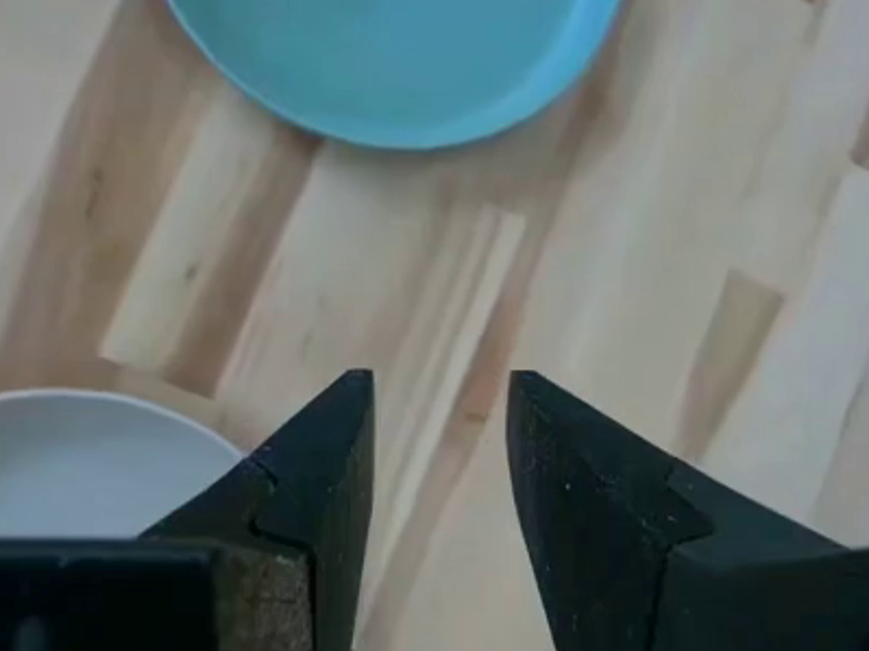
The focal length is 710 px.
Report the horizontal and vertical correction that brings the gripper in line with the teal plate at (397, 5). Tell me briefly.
Move 0.6 cm to the left and 6.3 cm up.
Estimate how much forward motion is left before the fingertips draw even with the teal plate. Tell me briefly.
Still 20.0 cm.
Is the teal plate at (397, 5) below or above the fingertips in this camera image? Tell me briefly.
The teal plate at (397, 5) appears above the fingertips in the camera image.
